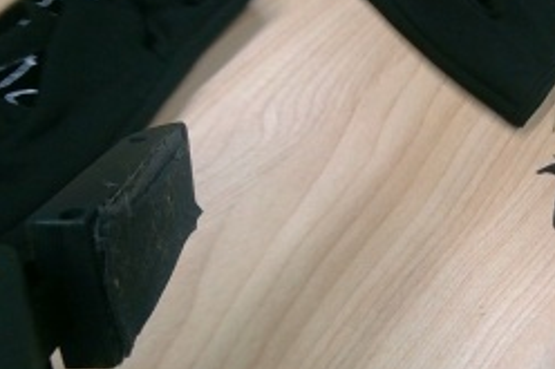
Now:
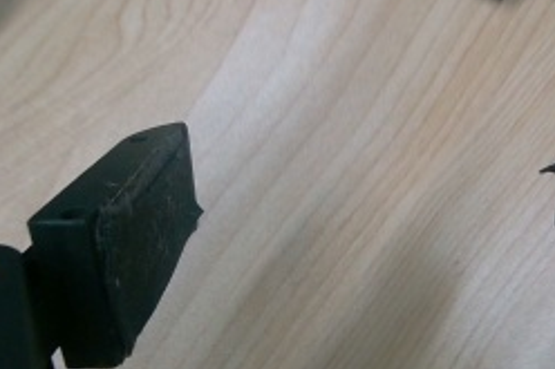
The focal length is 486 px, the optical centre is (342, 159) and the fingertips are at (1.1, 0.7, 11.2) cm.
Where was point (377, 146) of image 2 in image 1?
[431, 224]
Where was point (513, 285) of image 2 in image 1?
[516, 324]
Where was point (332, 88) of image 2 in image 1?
[404, 181]
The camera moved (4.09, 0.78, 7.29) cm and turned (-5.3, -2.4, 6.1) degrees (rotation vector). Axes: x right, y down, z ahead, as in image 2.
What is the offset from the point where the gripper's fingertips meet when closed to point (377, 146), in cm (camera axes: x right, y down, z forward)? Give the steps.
Same point in image 1: (431, 224)
Lens distortion: small
Without the rotation = (431, 224) rotated by (5.3, 2.4, -6.1) degrees = (456, 168)
Disparity in x = 456 - 377 = 79 px
Pixels from centre = 456 - 342 = 114 px
Depth = (focal length * move right - pixels from centre * move ahead) / disparity = (486 * 4.09 - 114 * 7.29) / 79 = (1987.74 - 831.06) / 79 = 1156.68 / 79 = 14.6 cm
Right of the camera = (x - centre x) * depth / focal length = (377 - 342) * 14.6 / 486 = 1.1 cm
Down from the camera = (y - centre y) * depth / focal length = (146 - 159) * 14.6 / 486 = -0.4 cm
From the fingertips = (right, down, depth) - fingertips = (1.1, -0.4, 14.6) - (1.1, 0.7, 11.2) = (0.0, -1.1, 3.4) cm
Between the fingers? no
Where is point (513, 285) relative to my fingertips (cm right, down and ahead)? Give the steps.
Same point in image 1: (516, 324)
Lens distortion: small
Without the rotation = (516, 324) rotated by (5.3, 2.4, -6.1) degrees = (549, 258)
Disparity in x = 549 - 513 = 36 px
Pixels from centre = 549 - 342 = 207 px
Depth = (focal length * move right - pixels from centre * move ahead) / disparity = (486 * 4.09 - 207 * 7.29) / 36 = (1987.74 - 1509.03) / 36 = 478.71 / 36 = 13.3 cm
Right of the camera = (x - centre x) * depth / focal length = (513 - 342) * 13.3 / 486 = 4.7 cm
Down from the camera = (y - centre y) * depth / focal length = (285 - 159) * 13.3 / 486 = 3.4 cm
From the fingertips = (right, down, depth) - fingertips = (4.7, 3.4, 13.3) - (1.1, 0.7, 11.2) = (3.6, 2.7, 2.1) cm
Between the fingers? no
